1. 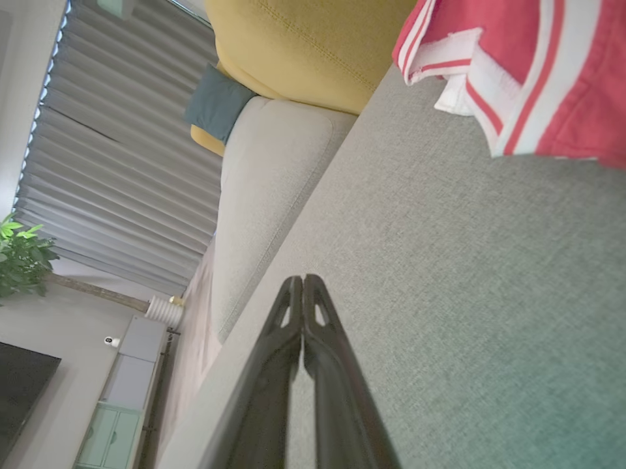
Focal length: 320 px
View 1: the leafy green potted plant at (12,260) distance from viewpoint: 2.87 m
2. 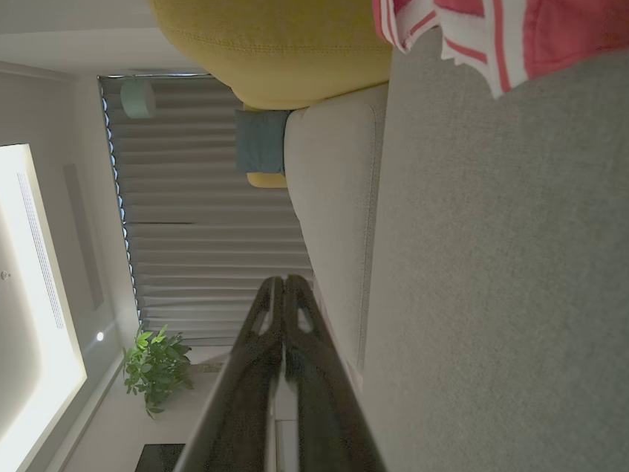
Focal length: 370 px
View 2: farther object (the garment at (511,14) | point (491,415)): point (491,415)
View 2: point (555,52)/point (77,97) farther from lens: point (77,97)
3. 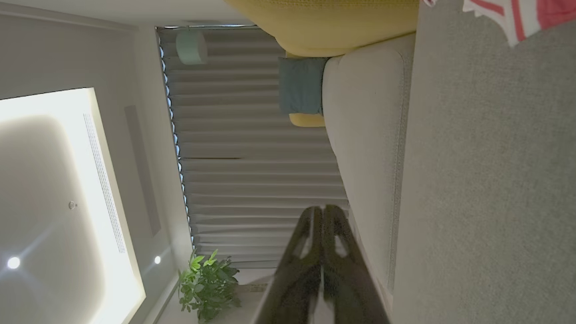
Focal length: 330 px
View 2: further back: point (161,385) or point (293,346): point (161,385)
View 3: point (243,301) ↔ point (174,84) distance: 2.55 m
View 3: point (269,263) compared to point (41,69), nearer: point (41,69)
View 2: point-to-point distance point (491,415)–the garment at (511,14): 0.18 m
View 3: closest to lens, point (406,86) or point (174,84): point (406,86)
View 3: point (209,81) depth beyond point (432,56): 3.43 m
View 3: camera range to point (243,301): 3.74 m
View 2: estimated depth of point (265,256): 3.96 m
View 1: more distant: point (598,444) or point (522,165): point (522,165)
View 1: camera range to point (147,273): 3.82 m
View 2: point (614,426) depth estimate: 0.13 m
